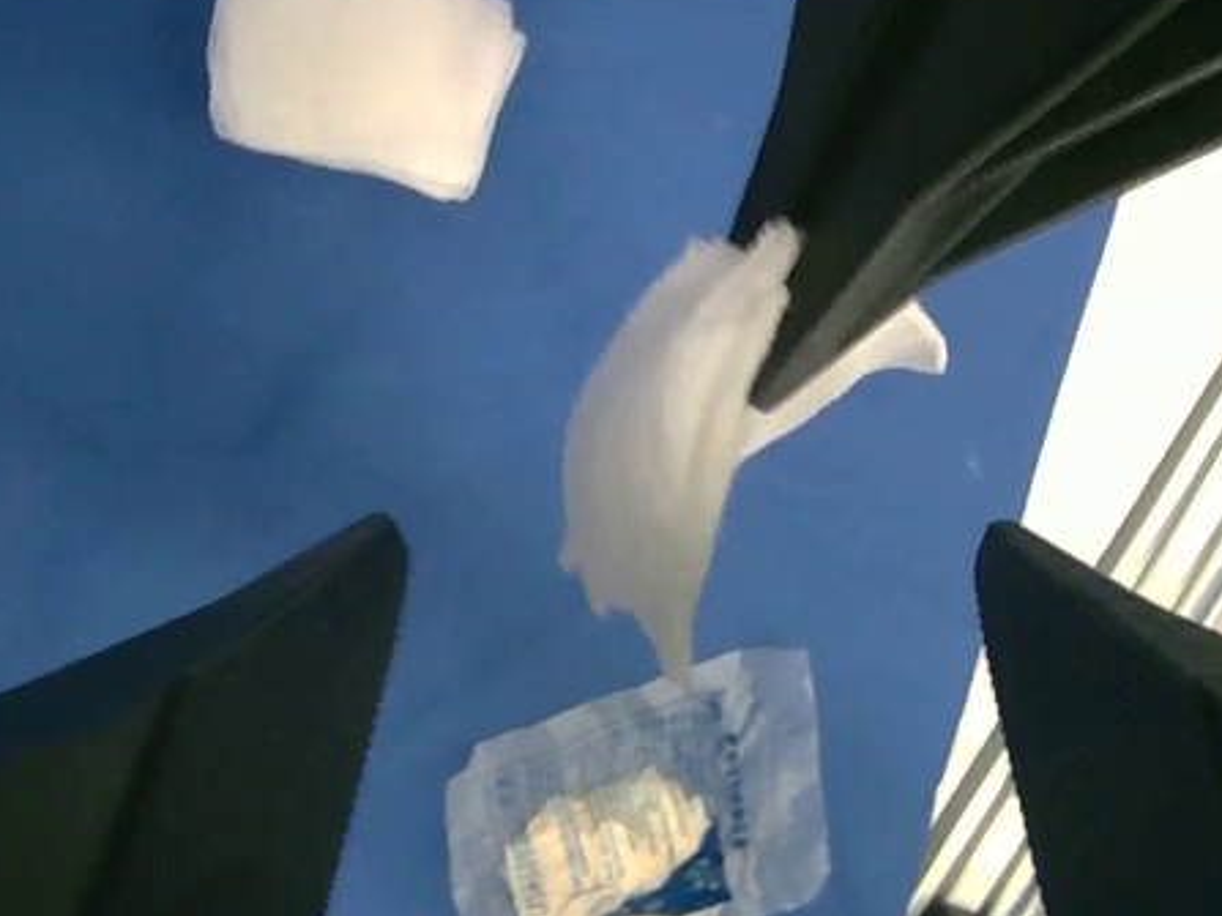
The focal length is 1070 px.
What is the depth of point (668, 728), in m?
0.353
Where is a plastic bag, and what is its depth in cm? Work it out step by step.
Location: (657, 813)
Opposite edges: (459, 911), (817, 775)
Size in the image = sqrt((817 - 459)**2 + (911 - 775)**2) = 383 px
True size ~ 12.7 cm
Depth = focal length * true size / size in the image = 1070 * 12.7 / 383 = 35.5 cm
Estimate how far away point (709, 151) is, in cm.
31.0
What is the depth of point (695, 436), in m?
0.115
